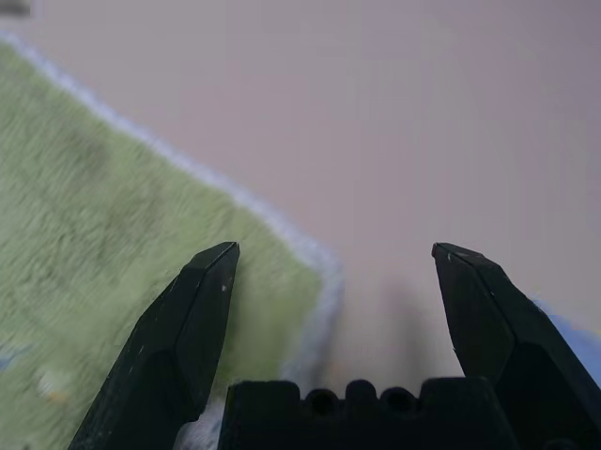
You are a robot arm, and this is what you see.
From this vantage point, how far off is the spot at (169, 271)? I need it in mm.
141 mm
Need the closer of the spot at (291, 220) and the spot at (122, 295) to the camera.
the spot at (122, 295)
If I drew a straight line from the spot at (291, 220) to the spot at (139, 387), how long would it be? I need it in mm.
115 mm
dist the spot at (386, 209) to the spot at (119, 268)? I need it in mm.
129 mm
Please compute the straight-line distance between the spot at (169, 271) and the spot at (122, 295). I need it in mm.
18 mm
